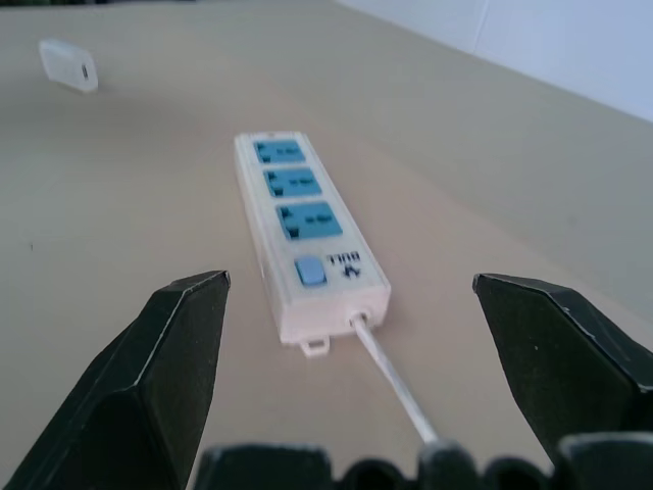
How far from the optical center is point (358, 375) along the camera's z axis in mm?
211

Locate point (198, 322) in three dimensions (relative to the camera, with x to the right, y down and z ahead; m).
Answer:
(-0.024, 0.015, 0.080)

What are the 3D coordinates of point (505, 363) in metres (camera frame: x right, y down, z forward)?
(0.041, 0.027, 0.090)

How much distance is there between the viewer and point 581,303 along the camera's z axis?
7.2 cm

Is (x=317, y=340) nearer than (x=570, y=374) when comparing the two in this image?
No

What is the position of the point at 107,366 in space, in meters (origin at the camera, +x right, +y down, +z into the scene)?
(-0.032, 0.019, 0.061)

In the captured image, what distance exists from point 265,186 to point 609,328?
0.214 m

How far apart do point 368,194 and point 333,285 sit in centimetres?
15.8

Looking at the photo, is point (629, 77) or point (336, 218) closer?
point (336, 218)

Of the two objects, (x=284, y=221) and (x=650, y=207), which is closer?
(x=284, y=221)

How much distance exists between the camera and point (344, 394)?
0.202 meters

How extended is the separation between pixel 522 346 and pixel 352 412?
13.1cm

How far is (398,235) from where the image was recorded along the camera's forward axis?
304 mm

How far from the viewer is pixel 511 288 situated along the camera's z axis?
3.40 inches

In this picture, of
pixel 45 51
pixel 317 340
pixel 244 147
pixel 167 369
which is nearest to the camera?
pixel 167 369

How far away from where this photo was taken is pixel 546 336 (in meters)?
0.074

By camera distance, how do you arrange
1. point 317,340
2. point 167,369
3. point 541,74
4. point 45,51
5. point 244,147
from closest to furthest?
point 167,369
point 317,340
point 244,147
point 45,51
point 541,74

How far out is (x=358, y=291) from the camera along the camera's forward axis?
0.641 ft

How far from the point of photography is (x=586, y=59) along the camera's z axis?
0.548 m

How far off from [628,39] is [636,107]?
0.086 meters

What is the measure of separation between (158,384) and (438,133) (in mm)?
437

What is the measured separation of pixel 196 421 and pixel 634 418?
0.072 meters

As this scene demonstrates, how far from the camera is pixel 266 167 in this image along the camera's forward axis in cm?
27.2
